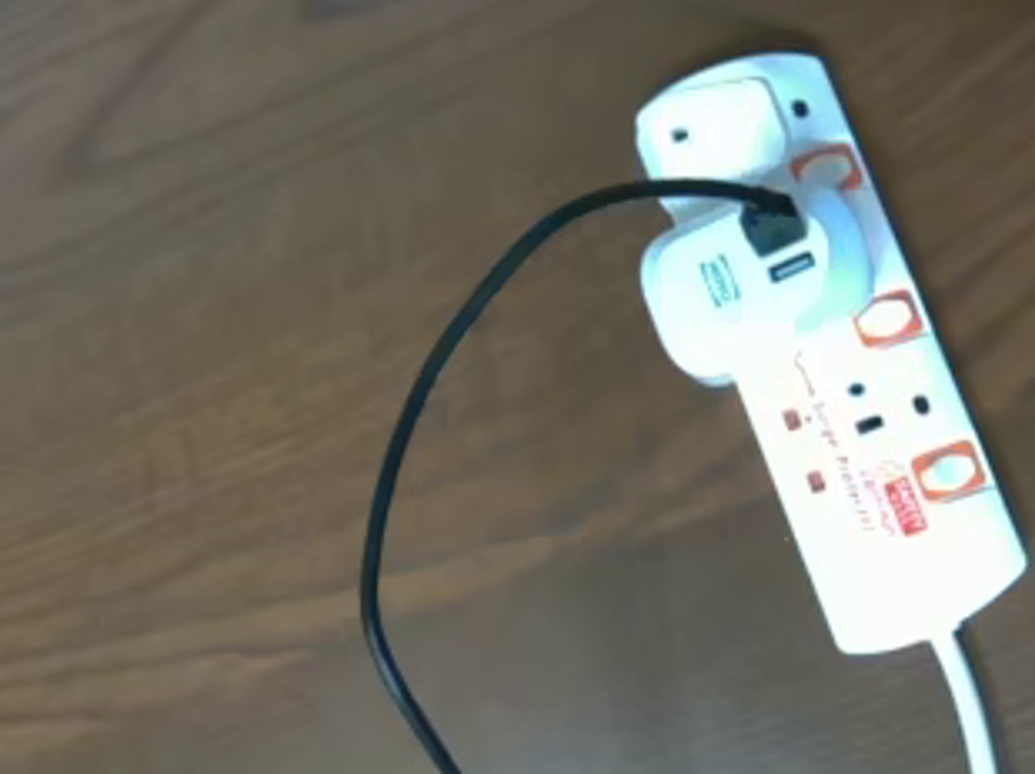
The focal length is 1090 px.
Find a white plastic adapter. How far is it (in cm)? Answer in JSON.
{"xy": [782, 328], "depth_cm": 33.3}
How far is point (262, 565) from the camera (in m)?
0.453
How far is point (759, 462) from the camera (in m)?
0.391
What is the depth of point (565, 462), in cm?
41.3
